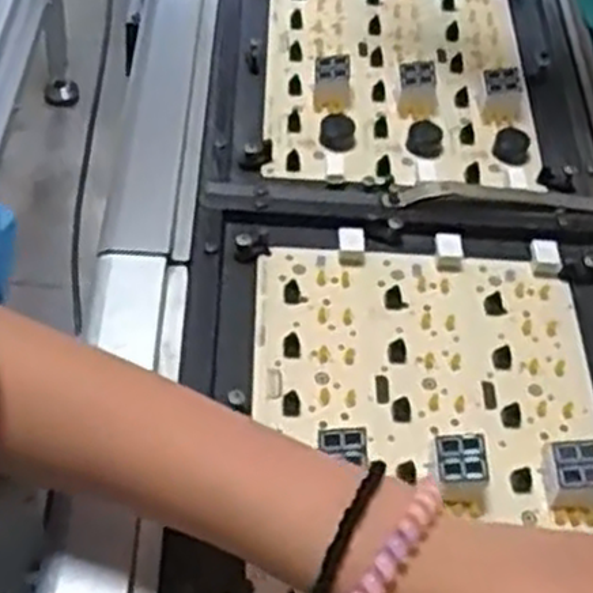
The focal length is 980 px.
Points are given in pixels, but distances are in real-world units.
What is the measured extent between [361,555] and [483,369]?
0.592 ft

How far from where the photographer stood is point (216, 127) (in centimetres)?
56.9

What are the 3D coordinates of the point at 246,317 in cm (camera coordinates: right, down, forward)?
(-2.5, 1.1, 49.7)

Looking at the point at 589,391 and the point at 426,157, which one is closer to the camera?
the point at 589,391

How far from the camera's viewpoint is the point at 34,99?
1.717m

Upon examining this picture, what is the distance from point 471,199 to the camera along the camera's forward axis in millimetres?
544

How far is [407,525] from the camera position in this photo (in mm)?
331

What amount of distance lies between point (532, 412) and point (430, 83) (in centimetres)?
23.1

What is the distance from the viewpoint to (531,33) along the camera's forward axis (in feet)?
2.183

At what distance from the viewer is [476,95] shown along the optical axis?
0.618 metres

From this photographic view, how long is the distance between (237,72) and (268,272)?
160 mm

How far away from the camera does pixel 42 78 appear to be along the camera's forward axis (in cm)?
167.6

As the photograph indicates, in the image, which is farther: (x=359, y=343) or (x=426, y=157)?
(x=426, y=157)

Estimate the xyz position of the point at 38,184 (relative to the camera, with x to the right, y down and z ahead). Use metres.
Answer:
(-0.426, -0.185, 1.606)

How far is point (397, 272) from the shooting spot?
20.59 inches

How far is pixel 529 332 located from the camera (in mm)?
503

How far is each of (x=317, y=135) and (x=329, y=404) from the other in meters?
0.190

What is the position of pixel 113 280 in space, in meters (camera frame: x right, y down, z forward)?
(-0.093, -0.008, 0.495)

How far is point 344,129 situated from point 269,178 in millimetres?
61

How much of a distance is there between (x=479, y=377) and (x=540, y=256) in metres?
0.090
